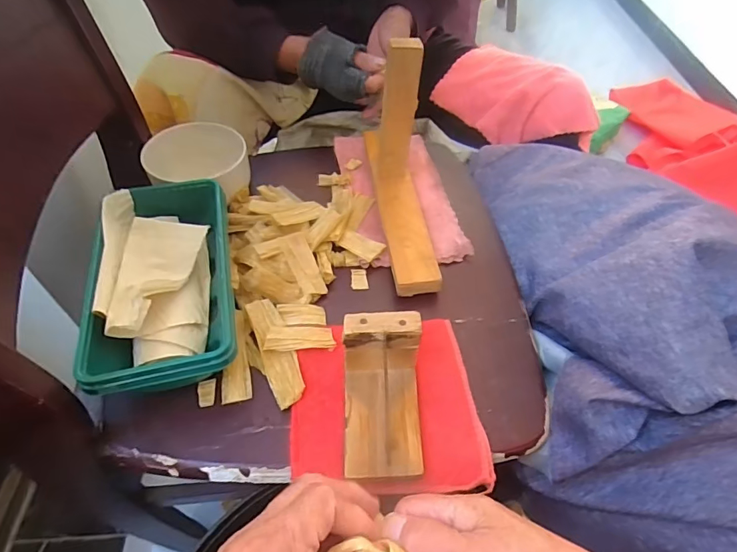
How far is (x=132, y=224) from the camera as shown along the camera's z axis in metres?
0.48

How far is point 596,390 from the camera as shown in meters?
0.36

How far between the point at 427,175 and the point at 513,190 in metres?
0.11

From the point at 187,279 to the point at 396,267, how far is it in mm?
197

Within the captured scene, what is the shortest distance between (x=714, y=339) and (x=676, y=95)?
1573 millimetres

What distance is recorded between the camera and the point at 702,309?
0.32 metres

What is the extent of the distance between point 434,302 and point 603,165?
0.32 meters

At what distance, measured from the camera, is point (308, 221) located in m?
0.51

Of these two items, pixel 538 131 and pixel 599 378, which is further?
pixel 538 131

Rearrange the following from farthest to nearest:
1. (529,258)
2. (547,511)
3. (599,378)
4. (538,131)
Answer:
(538,131)
(529,258)
(547,511)
(599,378)

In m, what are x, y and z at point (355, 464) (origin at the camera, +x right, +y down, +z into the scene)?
(-0.009, 0.142, 0.348)

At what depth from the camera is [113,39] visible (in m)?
0.97

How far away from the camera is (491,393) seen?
1.318 feet

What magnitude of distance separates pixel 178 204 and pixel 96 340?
0.18 meters

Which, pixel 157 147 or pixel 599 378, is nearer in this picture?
pixel 599 378

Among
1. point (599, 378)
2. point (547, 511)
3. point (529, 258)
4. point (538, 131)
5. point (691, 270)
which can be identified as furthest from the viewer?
point (538, 131)

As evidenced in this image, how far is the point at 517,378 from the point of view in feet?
1.34

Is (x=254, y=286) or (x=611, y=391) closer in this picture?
(x=611, y=391)

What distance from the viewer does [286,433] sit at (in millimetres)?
383

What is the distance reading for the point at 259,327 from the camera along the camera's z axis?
43.2cm

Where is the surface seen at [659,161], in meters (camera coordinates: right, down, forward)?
(0.795, -0.314, 1.207)

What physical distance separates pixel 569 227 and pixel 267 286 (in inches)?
13.03

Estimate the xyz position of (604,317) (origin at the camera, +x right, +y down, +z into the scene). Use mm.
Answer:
(197, 35, 372)
